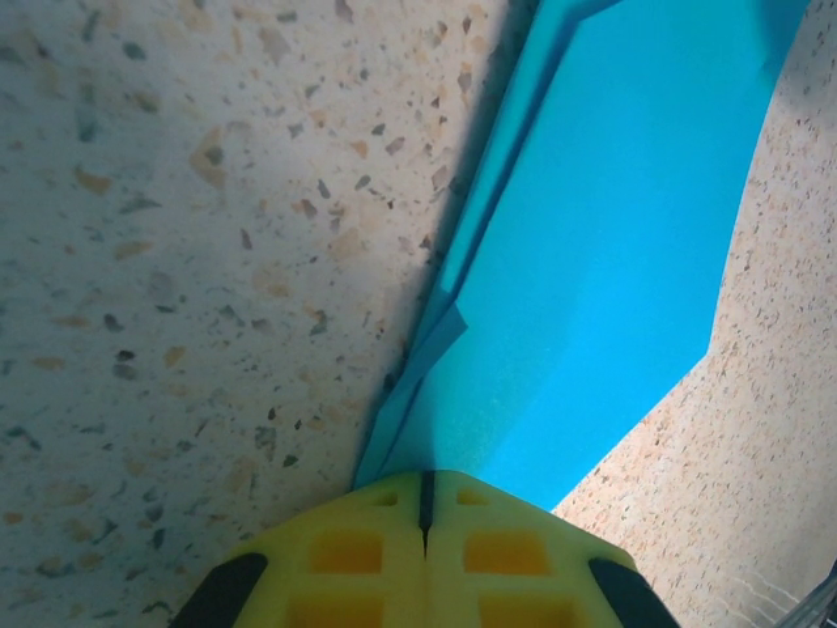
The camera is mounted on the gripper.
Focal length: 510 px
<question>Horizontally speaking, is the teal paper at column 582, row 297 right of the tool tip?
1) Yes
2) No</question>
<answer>1)</answer>
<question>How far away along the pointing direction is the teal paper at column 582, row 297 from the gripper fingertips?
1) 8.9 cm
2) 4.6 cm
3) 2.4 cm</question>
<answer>3)</answer>
